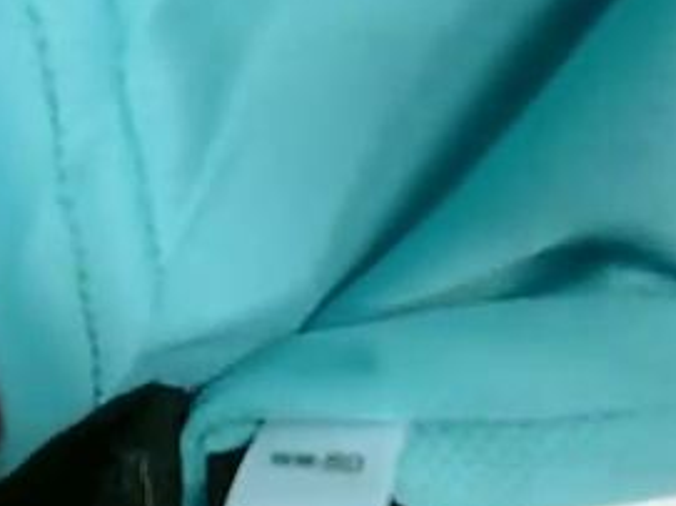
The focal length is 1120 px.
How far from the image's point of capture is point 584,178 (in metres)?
0.120

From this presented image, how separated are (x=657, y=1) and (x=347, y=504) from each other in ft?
0.193

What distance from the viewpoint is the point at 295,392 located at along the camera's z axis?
0.122m

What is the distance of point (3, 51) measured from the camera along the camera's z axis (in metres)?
0.108

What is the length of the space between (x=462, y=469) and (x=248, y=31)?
0.054 meters

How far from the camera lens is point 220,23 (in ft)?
0.372

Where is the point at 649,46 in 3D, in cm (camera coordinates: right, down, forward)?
(3.1, -2.1, 11.7)

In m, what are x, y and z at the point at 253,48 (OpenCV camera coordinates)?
(-0.009, -0.021, 0.115)

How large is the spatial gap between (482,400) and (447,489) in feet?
0.039

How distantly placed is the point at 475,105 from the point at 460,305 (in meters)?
0.022

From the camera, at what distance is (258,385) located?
122mm

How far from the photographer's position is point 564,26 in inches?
4.74

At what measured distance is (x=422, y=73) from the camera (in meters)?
0.119

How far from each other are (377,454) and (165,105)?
0.042 m

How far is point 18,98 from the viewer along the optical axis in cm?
11.0

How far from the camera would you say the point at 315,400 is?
0.399 ft

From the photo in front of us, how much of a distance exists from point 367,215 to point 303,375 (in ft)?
0.062

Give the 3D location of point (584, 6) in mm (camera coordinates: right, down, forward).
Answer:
(25, -26, 120)
